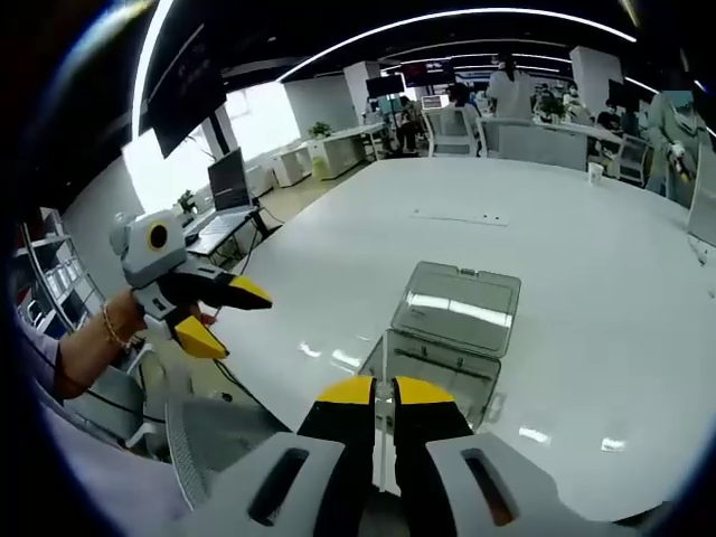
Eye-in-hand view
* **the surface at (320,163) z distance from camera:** 376 centimeters
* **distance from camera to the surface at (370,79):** 286 centimeters
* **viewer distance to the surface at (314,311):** 46 centimeters
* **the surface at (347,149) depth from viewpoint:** 391 centimeters
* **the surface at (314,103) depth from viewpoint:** 450 centimeters
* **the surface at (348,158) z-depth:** 397 centimeters
